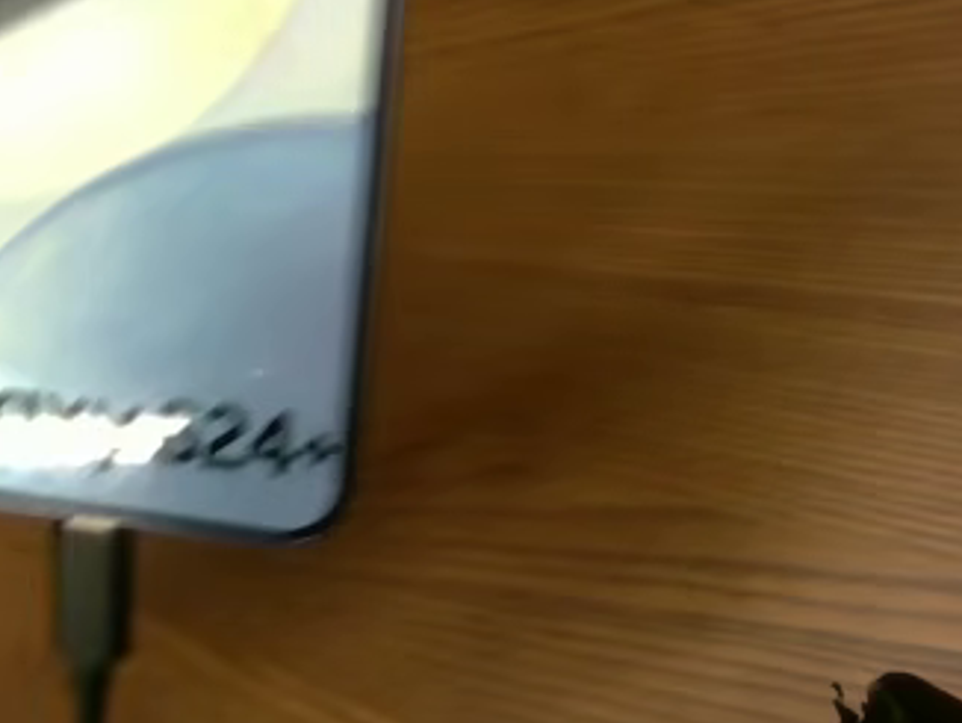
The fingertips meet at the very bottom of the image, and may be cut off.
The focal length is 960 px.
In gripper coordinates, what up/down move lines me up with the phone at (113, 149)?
In the end effector's frame, the vertical correction needed to align with the phone at (113, 149) is 46mm up.
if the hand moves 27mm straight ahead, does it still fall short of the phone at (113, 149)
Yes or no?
Yes.
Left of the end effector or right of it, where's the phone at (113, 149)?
Aligning the TCP with the phone at (113, 149) requires a shift to the left.
